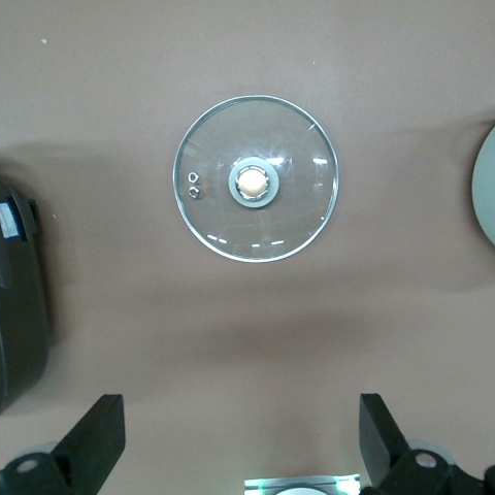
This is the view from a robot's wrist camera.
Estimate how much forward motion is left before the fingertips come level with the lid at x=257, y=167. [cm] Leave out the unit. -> 39.0
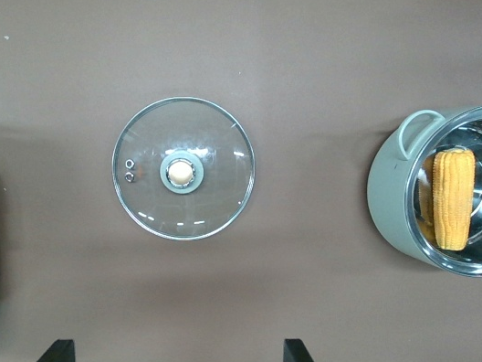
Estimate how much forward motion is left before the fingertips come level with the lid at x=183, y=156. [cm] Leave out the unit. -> 42.1
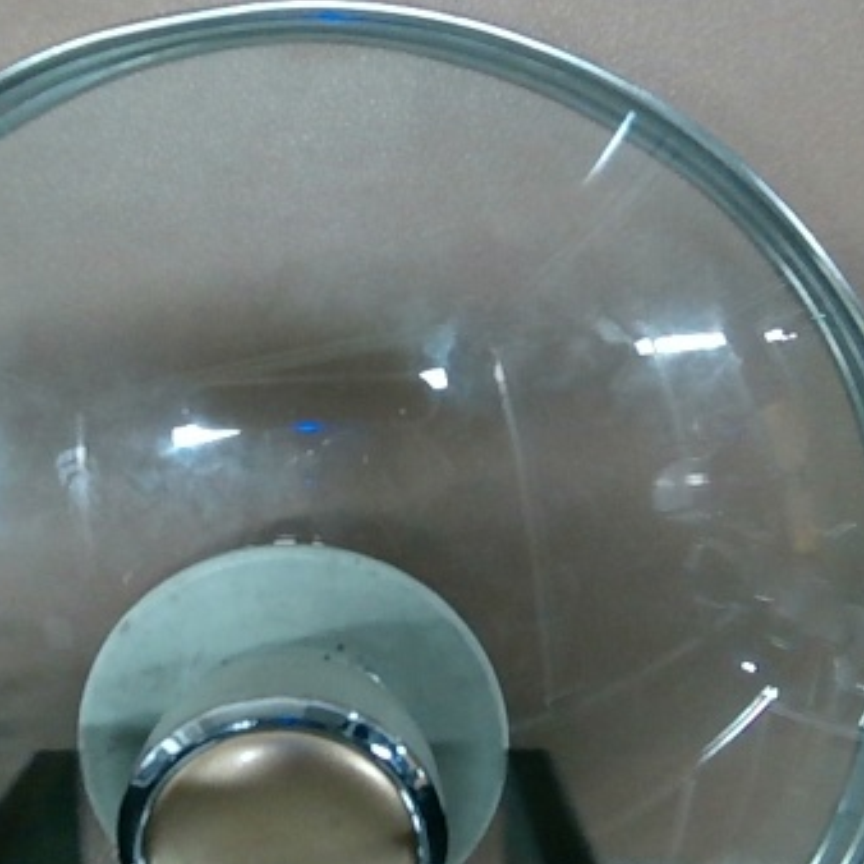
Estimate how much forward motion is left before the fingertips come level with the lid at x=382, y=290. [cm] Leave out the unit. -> 2.3
